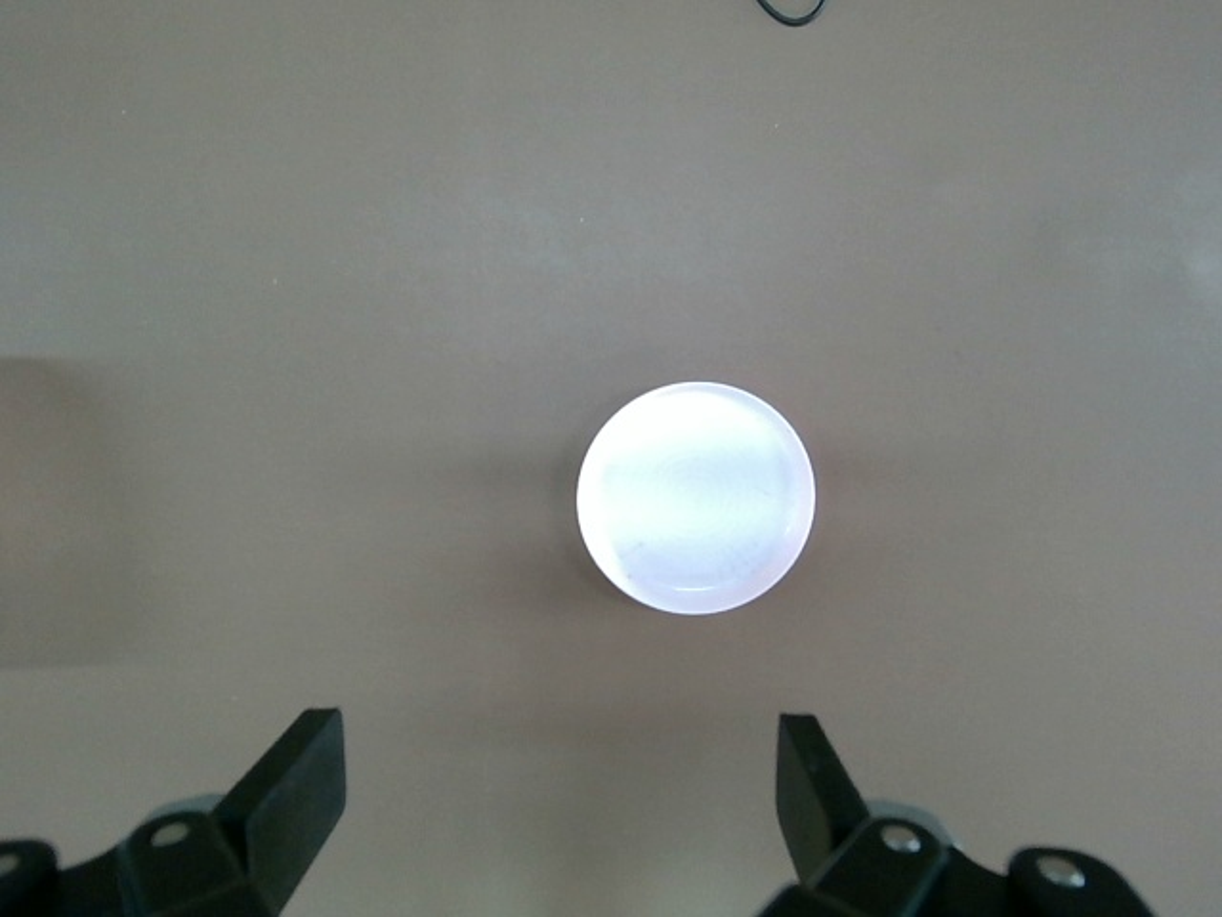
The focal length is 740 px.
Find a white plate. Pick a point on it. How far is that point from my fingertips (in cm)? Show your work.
Where the fingertips would meet: at (566, 730), depth ≈ 16.4 cm
White plate: at (697, 478), depth ≈ 58.8 cm
Forward = object depth − fingertip depth = 58.8 − 16.4 = 42.4 cm
Right of the fingertips ≈ 7.6 cm
Down from the fingertips ≈ -4.6 cm
Distance = √(forward² + right² + down²) = √(42.4² + 7.6² + (-4.6)²) = 43.3 cm
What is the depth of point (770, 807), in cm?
63.9
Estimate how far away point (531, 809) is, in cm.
64.2
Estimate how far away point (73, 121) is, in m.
0.552
